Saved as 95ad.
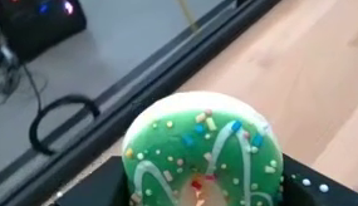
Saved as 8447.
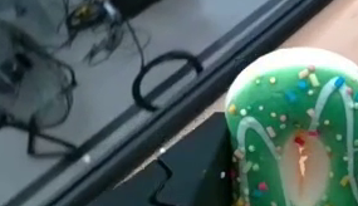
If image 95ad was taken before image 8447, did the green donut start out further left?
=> Yes.
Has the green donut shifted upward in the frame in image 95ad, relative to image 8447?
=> No.
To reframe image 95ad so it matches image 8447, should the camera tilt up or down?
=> Down.
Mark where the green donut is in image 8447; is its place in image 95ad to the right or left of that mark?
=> Left.
